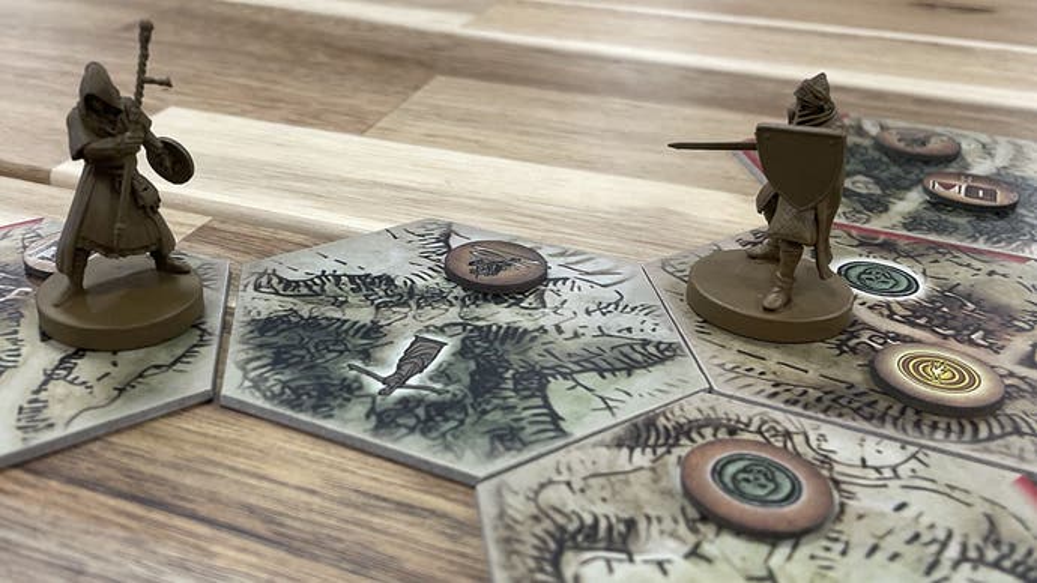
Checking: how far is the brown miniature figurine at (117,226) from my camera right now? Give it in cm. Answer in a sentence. The camera sees the brown miniature figurine at (117,226) at a depth of 21 cm.
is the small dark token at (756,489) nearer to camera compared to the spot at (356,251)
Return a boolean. true
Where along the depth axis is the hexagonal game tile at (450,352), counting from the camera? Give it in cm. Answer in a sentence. The depth of the hexagonal game tile at (450,352) is 22 cm.
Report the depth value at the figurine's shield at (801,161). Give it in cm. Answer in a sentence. Looking through the camera, the figurine's shield at (801,161) is about 22 cm away.
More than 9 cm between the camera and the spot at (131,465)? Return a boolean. true
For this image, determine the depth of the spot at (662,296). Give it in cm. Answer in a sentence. In this image, the depth of the spot at (662,296) is roughly 24 cm.
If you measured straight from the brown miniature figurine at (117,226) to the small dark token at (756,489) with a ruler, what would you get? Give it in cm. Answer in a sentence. Measured in 3D, the distance from the brown miniature figurine at (117,226) to the small dark token at (756,489) is 10 cm.
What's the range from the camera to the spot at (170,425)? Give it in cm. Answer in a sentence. Relative to the camera, the spot at (170,425) sits at a depth of 21 cm.
